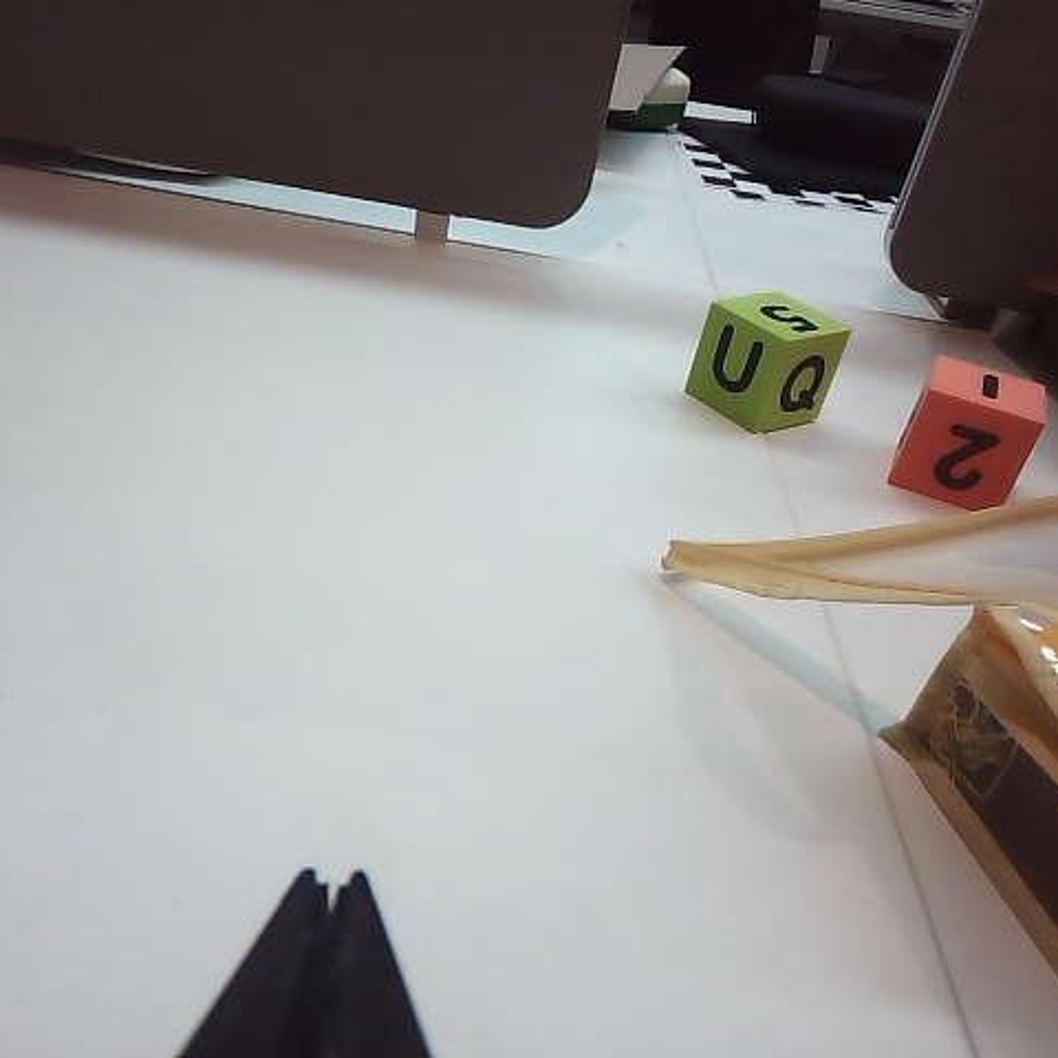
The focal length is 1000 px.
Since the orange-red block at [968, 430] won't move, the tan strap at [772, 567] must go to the right in the image to meet it.
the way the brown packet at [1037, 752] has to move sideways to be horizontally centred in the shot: left.
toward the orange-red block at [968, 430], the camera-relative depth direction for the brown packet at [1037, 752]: farther
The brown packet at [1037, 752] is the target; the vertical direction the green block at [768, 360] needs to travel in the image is down.
